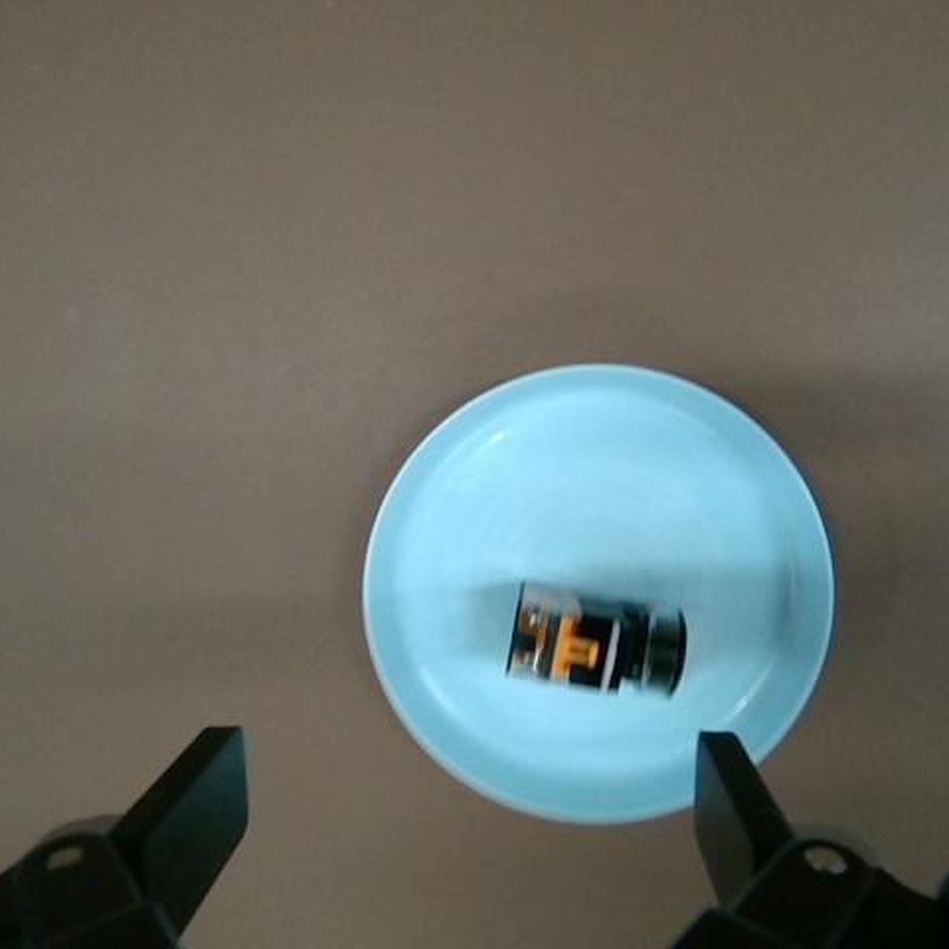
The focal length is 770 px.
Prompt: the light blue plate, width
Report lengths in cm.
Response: 18.8cm or so.

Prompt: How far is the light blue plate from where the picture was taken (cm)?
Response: Depth: 31.4cm.

